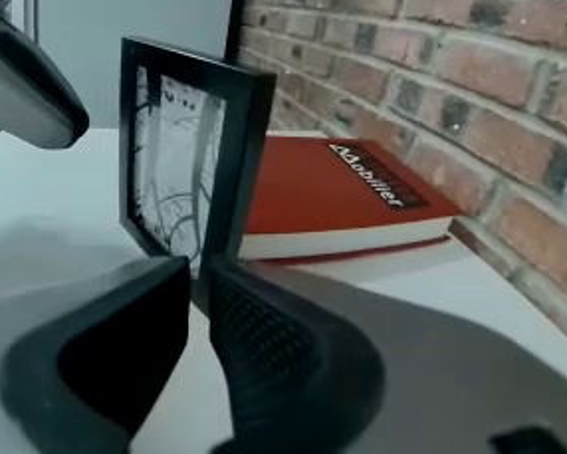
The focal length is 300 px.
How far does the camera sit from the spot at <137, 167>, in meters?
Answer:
0.191
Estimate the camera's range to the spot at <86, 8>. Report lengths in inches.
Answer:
17.5
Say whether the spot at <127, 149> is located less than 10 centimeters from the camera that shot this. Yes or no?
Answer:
No.
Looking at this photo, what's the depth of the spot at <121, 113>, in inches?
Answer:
6.8
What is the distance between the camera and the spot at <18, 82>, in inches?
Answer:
4.5
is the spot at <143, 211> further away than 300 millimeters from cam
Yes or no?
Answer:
No.
